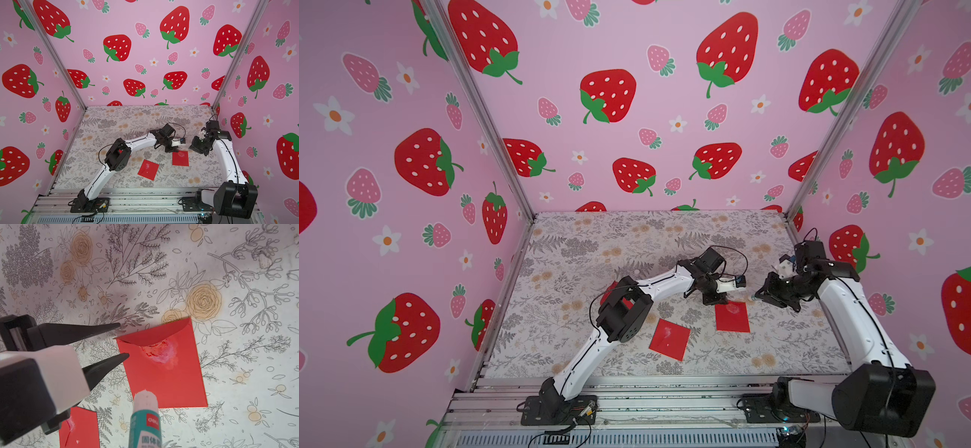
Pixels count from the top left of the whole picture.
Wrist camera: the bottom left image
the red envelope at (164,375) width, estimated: 10.7 cm.
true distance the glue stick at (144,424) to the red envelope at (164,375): 15.7 cm.
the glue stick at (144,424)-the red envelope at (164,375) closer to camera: The glue stick.
